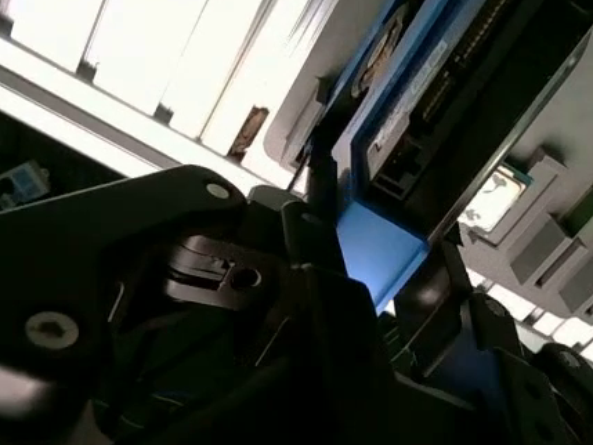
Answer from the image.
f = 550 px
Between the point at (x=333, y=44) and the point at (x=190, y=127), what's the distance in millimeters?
about 83 millimeters
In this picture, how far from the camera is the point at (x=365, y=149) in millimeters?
about 135 millimeters
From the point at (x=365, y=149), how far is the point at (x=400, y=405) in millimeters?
about 75 millimeters
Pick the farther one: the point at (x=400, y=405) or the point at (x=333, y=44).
the point at (x=333, y=44)
